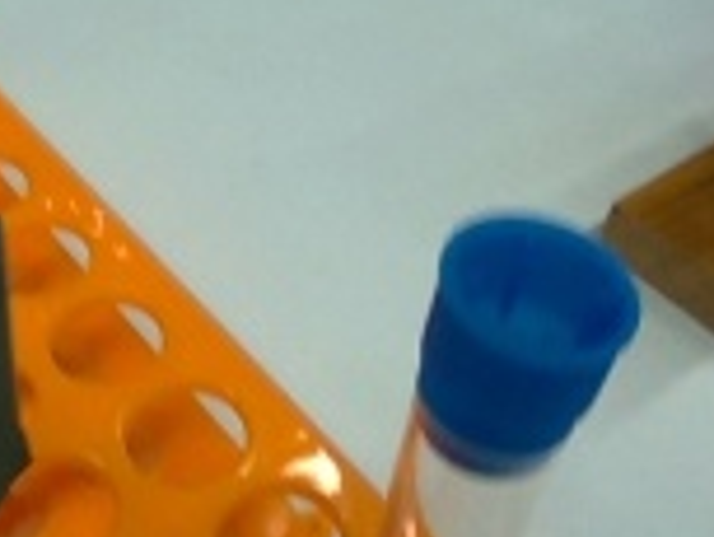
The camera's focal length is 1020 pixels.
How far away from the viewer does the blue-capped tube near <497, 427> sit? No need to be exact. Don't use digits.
three inches

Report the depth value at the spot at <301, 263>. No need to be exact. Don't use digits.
ten inches

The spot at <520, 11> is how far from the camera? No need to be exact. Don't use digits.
fourteen inches

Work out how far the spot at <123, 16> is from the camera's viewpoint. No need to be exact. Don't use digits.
twelve inches

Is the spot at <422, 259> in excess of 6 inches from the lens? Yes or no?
yes

